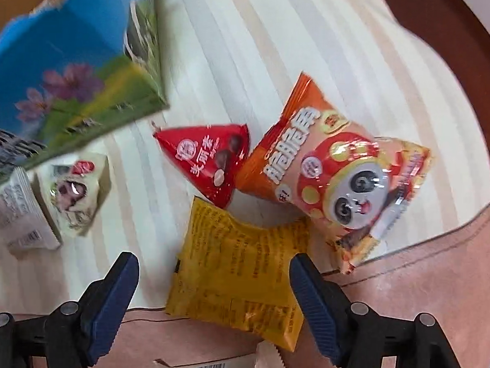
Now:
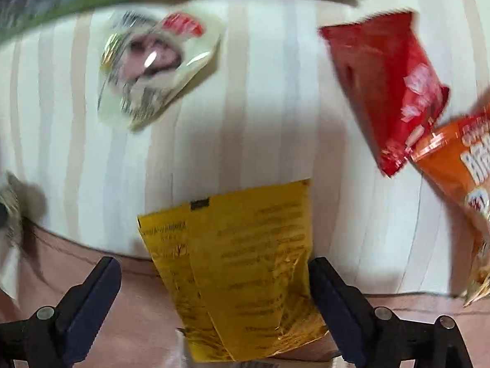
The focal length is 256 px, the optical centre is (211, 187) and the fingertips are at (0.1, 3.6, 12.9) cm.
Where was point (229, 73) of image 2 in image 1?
[117, 184]
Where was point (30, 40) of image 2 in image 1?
[6, 187]
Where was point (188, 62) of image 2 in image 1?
[90, 190]
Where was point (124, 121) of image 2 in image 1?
[73, 232]
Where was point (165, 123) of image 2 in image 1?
[96, 225]
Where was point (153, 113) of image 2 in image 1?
[87, 222]
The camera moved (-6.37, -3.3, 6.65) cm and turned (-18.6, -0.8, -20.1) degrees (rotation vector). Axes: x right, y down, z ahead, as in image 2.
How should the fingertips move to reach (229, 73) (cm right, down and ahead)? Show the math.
Match in image 1: (117, 184)
Lens distortion: too large to triangulate
Depth by eye ≈ 11.1 cm
Right of the camera ≈ 0.9 cm
Down from the camera ≈ -5.3 cm
From the fingertips = (right, down, depth) − fingertips = (0.9, -5.3, 11.1) − (0.1, 3.6, 12.9) = (0.8, -8.9, -1.8) cm
If I closed now, would that point be between the fingertips? no
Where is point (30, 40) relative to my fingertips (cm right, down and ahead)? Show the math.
Match in image 1: (6, 187)
Lens distortion: too large to triangulate
Depth by eye ≈ 14.5 cm
Right of the camera ≈ -15.0 cm
Down from the camera ≈ -12.2 cm
From the fingertips = (right, down, depth) − fingertips = (-15.0, -12.2, 14.5) − (0.1, 3.6, 12.9) = (-15.1, -15.8, 1.6) cm
If I closed now, would that point be between the fingertips? no
